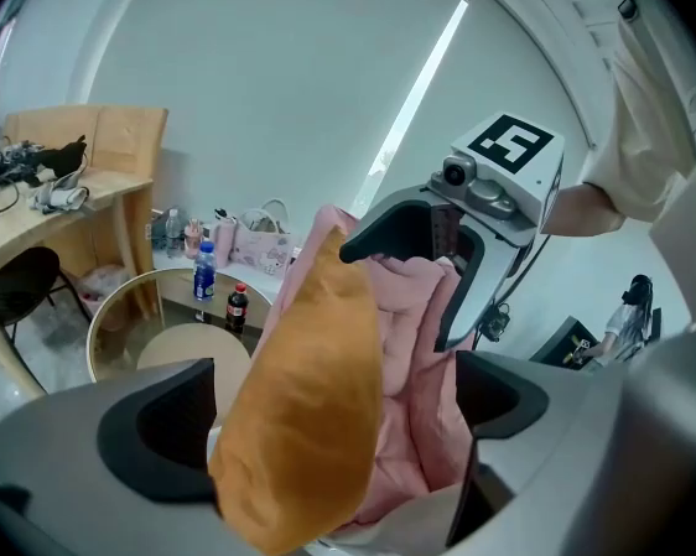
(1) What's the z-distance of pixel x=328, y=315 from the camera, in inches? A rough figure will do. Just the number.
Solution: 10
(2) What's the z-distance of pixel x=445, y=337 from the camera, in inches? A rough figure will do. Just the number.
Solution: 4
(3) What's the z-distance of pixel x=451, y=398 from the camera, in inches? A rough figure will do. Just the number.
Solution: 18
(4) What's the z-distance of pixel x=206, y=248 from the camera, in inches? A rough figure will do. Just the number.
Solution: 18
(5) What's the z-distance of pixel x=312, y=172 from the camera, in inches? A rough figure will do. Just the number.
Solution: 31
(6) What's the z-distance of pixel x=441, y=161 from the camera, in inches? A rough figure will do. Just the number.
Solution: 31
